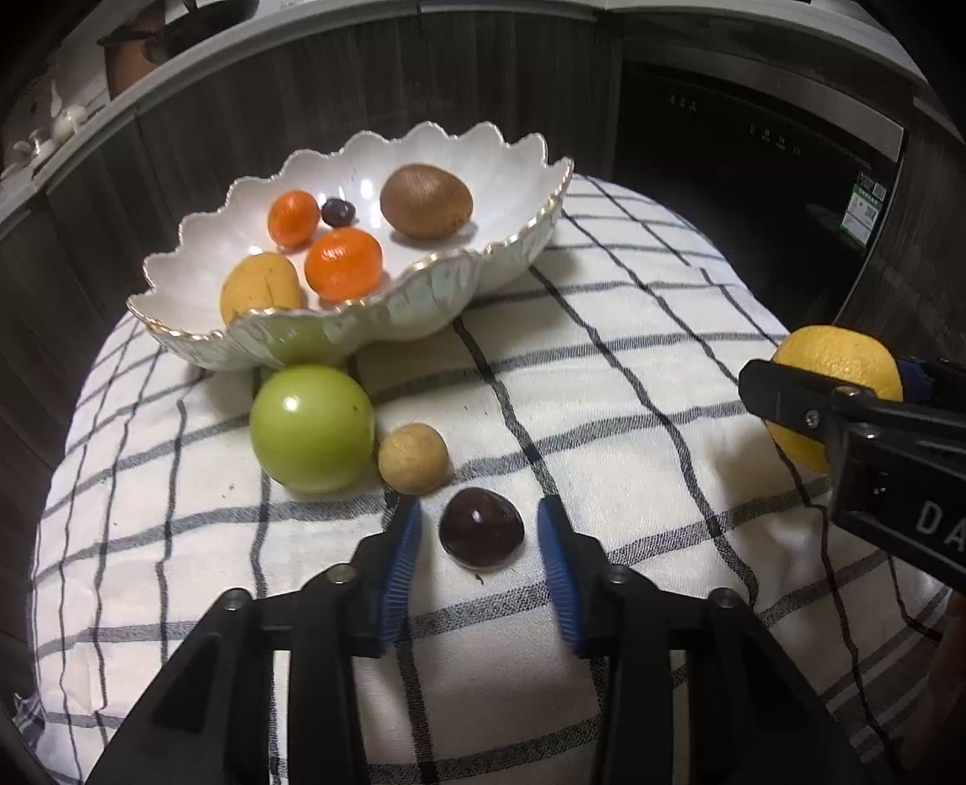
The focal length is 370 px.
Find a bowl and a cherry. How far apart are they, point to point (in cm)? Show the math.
Bowl: at (422, 290), depth ≈ 12.2 cm
Cherry: at (481, 537), depth ≈ 10.7 cm
Difference across the image ≈ 8.2 cm
Depth difference = 12.2 - 10.7 = 1.5 cm
Straight-line distance = sqrt(difference across the image^2 + depth difference^2) = sqrt(8.2^2 + 1.5^2) = 8.3 cm
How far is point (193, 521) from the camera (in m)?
0.129
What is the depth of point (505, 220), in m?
0.232
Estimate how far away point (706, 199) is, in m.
0.467
